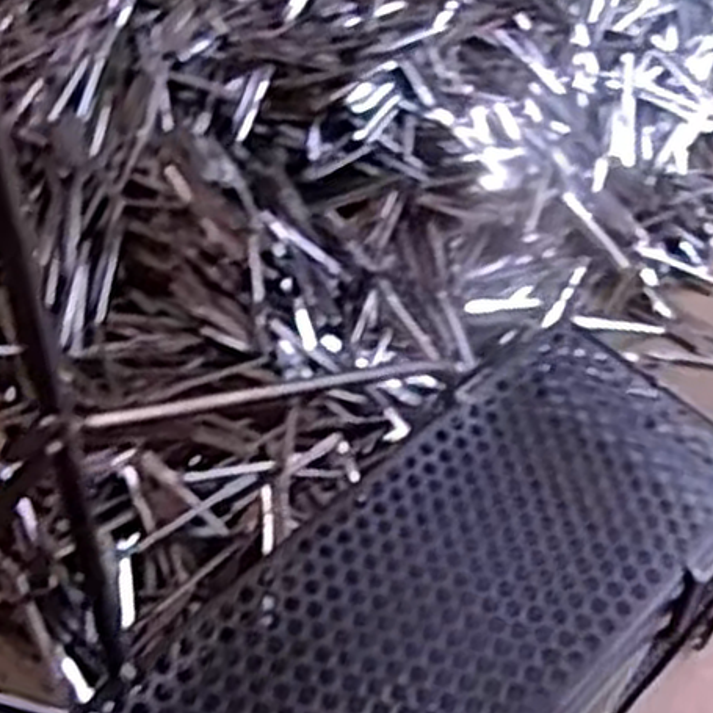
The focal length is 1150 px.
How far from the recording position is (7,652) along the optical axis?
559 millimetres

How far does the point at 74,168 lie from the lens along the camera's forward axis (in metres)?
0.650

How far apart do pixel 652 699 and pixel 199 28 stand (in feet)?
2.613

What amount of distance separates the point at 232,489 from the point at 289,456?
0.112 feet

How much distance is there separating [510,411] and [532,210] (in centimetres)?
17.3

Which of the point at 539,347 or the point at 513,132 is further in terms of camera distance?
the point at 513,132

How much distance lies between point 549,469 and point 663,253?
0.232 m

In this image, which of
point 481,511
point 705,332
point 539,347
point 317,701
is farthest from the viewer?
point 705,332

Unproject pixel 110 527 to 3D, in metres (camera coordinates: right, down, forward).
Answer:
(-0.119, 0.082, 0.574)

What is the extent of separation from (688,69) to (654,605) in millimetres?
473

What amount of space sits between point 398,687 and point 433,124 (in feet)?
1.143

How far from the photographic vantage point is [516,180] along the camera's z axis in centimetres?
71.8

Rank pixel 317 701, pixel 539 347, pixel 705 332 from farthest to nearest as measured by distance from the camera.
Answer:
pixel 705 332 → pixel 539 347 → pixel 317 701

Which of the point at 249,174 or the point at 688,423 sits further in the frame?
the point at 249,174

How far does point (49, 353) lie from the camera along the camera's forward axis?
362 mm

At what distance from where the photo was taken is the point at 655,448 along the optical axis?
583mm

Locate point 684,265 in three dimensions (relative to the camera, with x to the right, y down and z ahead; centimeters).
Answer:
(21.4, -6.0, 73.8)

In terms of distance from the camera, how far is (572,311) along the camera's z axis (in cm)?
70.2

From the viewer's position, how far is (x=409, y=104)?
0.705 m

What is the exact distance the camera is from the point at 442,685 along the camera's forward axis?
50.2 centimetres

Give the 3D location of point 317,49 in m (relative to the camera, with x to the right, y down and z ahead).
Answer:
(-0.024, -0.194, 0.712)

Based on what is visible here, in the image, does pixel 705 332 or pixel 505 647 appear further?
pixel 705 332

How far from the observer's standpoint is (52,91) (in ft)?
2.221
